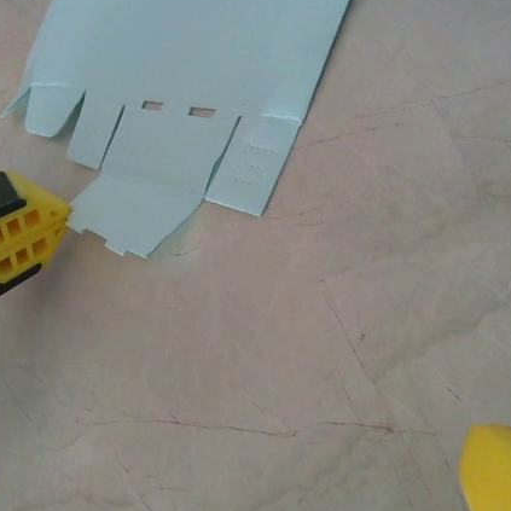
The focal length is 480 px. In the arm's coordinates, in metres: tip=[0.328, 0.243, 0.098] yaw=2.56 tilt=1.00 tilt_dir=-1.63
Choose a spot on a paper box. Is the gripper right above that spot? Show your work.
Paper box: at (196, 54)
Going straight down, the gripper lands at: (382, 450)
Offset right in the image ≈ -0.075 m
Offset up in the image ≈ 0.210 m
Image right, in the arm's axes = (cos(yaw), sin(yaw)) = (cos(2.56), sin(2.56)) = (-0.836, 0.549)
Image up, in the arm's axes = (-sin(yaw), cos(yaw)) = (-0.549, -0.836)
Move = offset right · image right + offset up · image up = -0.075 · (-0.836, 0.549) + 0.210 · (-0.549, -0.836) = (-0.053, -0.217) m
Goal = tip + move = (0.328, 0.243) + (-0.053, -0.217) = (0.275, 0.026) m
Length of the move = √((-0.053)² + (-0.217)²) = 0.223 m
Lined up (within 0.02 m)? 0.223 ≥ 0.02, so no
